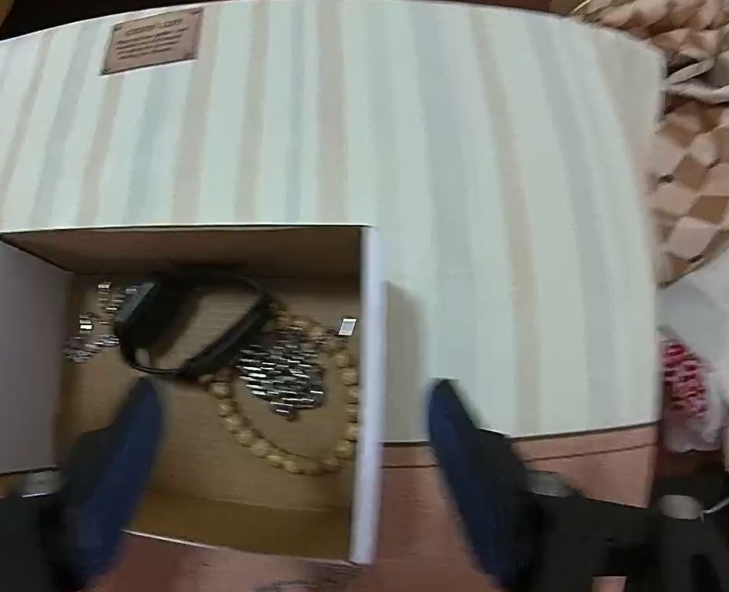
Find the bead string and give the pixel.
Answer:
[287,435]

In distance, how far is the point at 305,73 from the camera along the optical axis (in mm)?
268

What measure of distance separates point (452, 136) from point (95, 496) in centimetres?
24.2

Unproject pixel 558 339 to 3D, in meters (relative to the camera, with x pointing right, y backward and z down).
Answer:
(0.098, -0.232, 0.023)

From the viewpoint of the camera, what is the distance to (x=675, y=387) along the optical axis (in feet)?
1.630

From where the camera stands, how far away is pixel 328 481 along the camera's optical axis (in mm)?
220

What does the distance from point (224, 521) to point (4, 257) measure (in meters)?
0.159

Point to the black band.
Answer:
(201,324)

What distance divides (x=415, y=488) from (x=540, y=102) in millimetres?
222

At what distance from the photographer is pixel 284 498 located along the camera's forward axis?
8.63 inches

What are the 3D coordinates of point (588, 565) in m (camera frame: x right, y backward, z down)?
(0.037, -0.062, 0.042)

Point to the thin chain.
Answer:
(91,332)

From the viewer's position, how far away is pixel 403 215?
0.248 meters

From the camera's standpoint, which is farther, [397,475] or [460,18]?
[460,18]

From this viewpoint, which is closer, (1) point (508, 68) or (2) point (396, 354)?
(2) point (396, 354)

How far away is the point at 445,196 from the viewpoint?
0.817ft

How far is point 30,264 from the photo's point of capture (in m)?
0.203

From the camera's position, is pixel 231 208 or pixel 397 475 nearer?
pixel 397 475

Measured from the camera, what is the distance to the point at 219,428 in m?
0.226

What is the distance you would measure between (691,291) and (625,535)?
23.40 inches

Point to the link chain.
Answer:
(285,371)
